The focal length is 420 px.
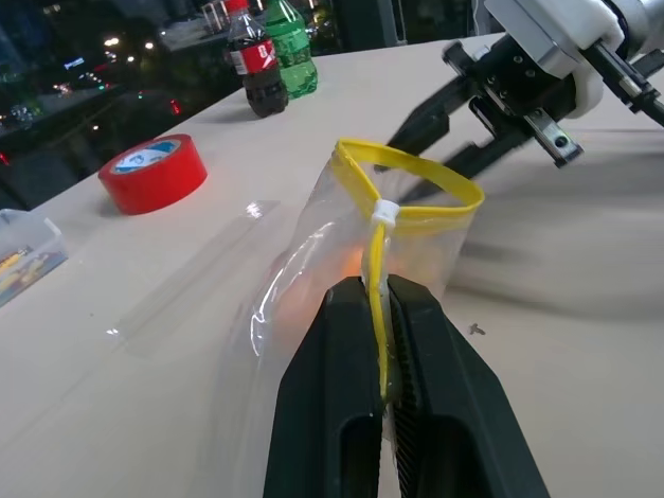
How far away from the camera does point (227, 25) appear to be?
57.2cm

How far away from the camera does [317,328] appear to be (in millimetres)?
74

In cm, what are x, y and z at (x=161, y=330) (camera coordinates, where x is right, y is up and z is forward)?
(-11.1, -5.3, 27.1)

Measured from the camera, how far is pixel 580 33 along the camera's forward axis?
158 millimetres

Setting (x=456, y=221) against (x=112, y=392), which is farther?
(x=112, y=392)

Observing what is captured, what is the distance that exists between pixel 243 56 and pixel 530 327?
494 mm

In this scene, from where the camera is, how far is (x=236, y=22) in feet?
1.75

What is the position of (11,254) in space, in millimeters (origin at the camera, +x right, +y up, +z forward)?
(-325, -6, 419)

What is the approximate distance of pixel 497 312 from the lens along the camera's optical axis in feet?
0.69

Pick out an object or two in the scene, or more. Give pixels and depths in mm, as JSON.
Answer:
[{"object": "yellow seal strip", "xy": [425, 167], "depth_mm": 187}]

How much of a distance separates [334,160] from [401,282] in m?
0.09

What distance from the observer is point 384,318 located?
0.08 metres

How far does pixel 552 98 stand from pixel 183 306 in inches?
9.96

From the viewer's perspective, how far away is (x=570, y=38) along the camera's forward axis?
0.526ft

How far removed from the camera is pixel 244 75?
56.2 cm

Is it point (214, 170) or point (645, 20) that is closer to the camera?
point (645, 20)

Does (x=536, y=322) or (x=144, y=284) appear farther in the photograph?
(x=144, y=284)

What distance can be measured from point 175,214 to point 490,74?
320mm
